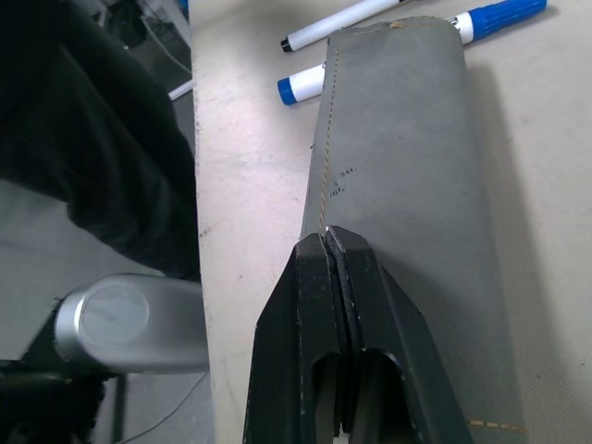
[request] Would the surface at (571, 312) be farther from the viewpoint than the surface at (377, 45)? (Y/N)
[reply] N
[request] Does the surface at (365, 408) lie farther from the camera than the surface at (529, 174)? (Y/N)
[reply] N
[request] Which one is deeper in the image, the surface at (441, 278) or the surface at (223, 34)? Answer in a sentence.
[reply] The surface at (223, 34) is further away.
